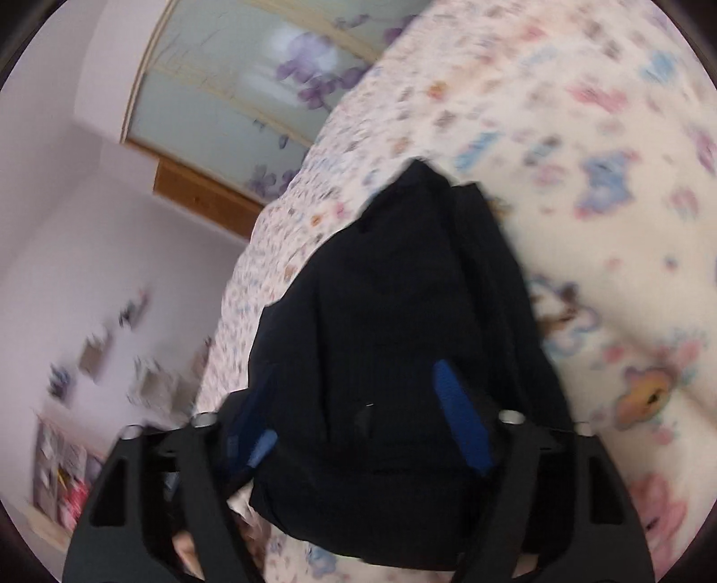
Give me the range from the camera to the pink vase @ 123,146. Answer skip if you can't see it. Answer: skip
Is the pants @ 403,341 nearer to the point the photo was taken from than the point at 190,174? Reply YES or NO. Answer skip if you can't see it. Answer: YES
What's the distance between the point at 156,192 and the point at 464,81? Answer: 379.0 cm or so.
